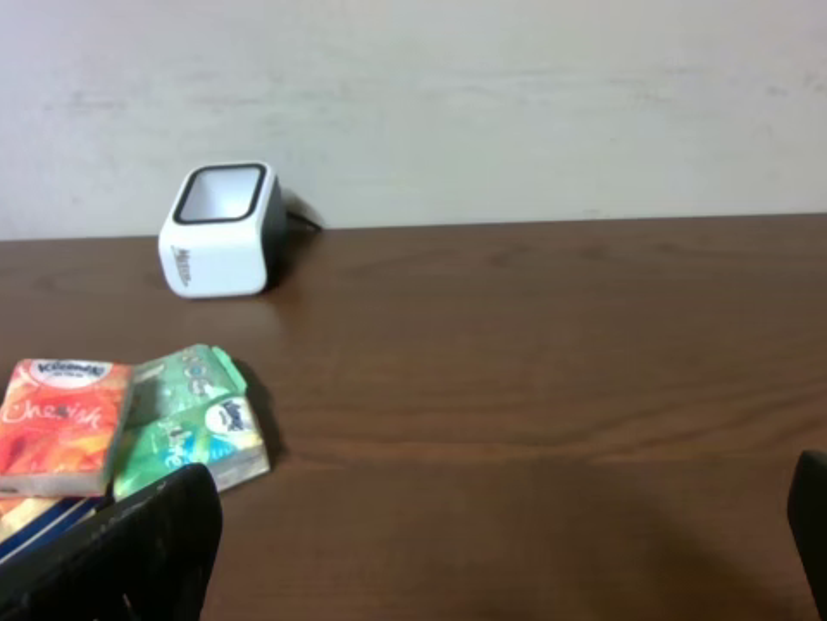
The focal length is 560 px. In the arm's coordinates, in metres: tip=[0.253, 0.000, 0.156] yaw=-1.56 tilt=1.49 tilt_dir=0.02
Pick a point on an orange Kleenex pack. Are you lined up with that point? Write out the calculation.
Orange Kleenex pack: at (45, 451)
Spot straight below the gripper: below the picture
Error right in the picture ≈ -0.218 m
Error up in the picture ≈ 0.125 m
Picture right, in the arm's axes = (cos(yaw), sin(yaw)) = (cos(-1.56), sin(-1.56)) = (0.011, -1.000)
Picture up, in the arm's axes = (-sin(yaw), cos(yaw)) = (1.000, 0.011)
Move = error right × picture right + error up × picture up = -0.218 × (0.011, -1.000) + 0.125 × (1.000, 0.011) = (0.123, 0.219) m
Goal = tip + move = (0.253, 0.000) + (0.123, 0.219) = (0.376, 0.219) m
Distance to move = √(0.123² + 0.219²) = 0.251 m
Lined up (within 0.02 m)? 0.251 ≥ 0.02, so no
